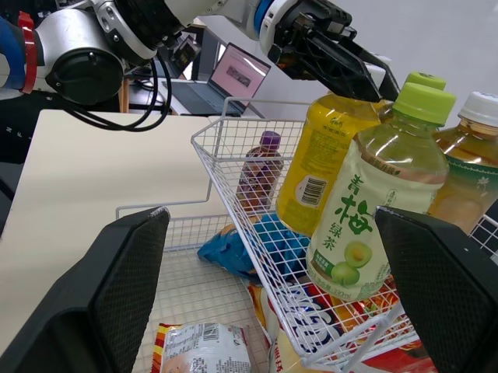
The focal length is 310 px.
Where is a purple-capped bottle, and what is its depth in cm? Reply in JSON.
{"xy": [260, 175], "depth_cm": 44.3}
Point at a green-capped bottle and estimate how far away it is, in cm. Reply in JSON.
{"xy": [394, 166], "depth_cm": 16.8}
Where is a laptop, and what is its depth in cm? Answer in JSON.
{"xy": [237, 77], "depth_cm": 125.5}
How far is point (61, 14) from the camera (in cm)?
26.6
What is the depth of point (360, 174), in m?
0.182
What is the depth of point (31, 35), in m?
0.254
